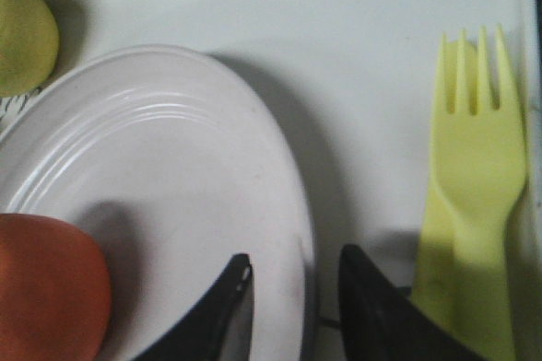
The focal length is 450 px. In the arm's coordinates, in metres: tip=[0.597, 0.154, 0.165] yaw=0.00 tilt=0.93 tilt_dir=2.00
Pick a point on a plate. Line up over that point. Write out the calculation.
Plate: pixel (148, 147)
Going straight down, the gripper lands at: (309, 286)
Offset right in the picture ≈ -0.089 m
Offset up in the picture ≈ 0.073 m
Picture right, in the arm's axes = (cos(yaw), sin(yaw)) = (cos(0.00), sin(0.00)) = (1.000, 0.000)
Picture up, in the arm's axes = (-sin(yaw), cos(yaw)) = (0.000, 1.000)
Move = offset right * picture right + offset up * picture up = -0.089 * (1.000, 0.000) + 0.073 * (0.000, 1.000) = (-0.089, 0.073) m
Target = tip + move = (0.597, 0.154) + (-0.089, 0.073) = (0.508, 0.227) m
Length of the move = sqrt((-0.089)^2 + 0.073^2) = 0.115 m
Lined up to begin with (within 0.02 m)? 0.115 >= 0.02, so no
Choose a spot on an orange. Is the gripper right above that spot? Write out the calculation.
Orange: pixel (53, 275)
Going straight down, the gripper lands at: (309, 286)
Offset right in the picture ≈ -0.086 m
Offset up in the picture ≈ 0.010 m
Picture right, in the arm's axes = (cos(yaw), sin(yaw)) = (cos(0.00), sin(0.00)) = (1.000, 0.000)
Picture up, in the arm's axes = (-sin(yaw), cos(yaw)) = (0.000, 1.000)
Move = offset right * picture right + offset up * picture up = -0.086 * (1.000, 0.000) + 0.010 * (0.000, 1.000) = (-0.086, 0.010) m
Target = tip + move = (0.597, 0.154) + (-0.086, 0.010) = (0.511, 0.164) m
Length of the move = sqrt((-0.086)^2 + 0.010^2) = 0.087 m
Lined up (within 0.02 m)? 0.087 >= 0.02, so no
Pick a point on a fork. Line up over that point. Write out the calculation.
Fork: pixel (477, 157)
Going straight down, the gripper lands at: (309, 286)
Offset right in the picture ≈ 0.045 m
Offset up in the picture ≈ 0.033 m
Picture right, in the arm's axes = (cos(yaw), sin(yaw)) = (cos(0.00), sin(0.00)) = (1.000, 0.000)
Picture up, in the arm's axes = (-sin(yaw), cos(yaw)) = (0.000, 1.000)
Move = offset right * picture right + offset up * picture up = 0.045 * (1.000, 0.000) + 0.033 * (0.000, 1.000) = (0.045, 0.033) m
Target = tip + move = (0.597, 0.154) + (0.045, 0.033) = (0.642, 0.187) m
Length of the move = sqrt(0.045^2 + 0.033^2) = 0.056 m
Lined up to begin with (within 0.02 m)? 0.056 >= 0.02, so no
